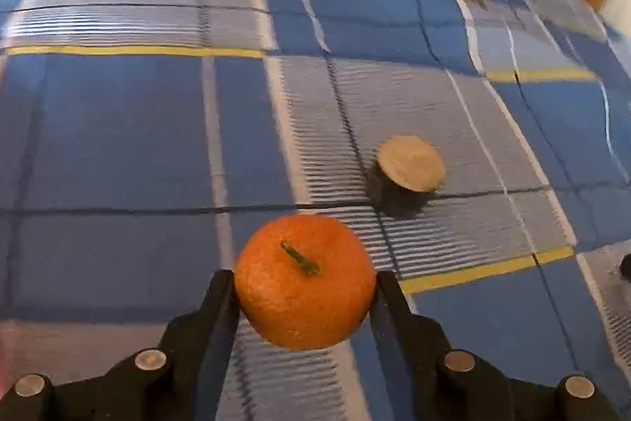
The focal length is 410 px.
Measured across, the orange @ (306, 280) comes to 36 mm.
Along the camera's viewing axis, the bedspread @ (145, 134) is 194 mm out.
The range from the camera to the orange @ (306, 280) is 97 mm.
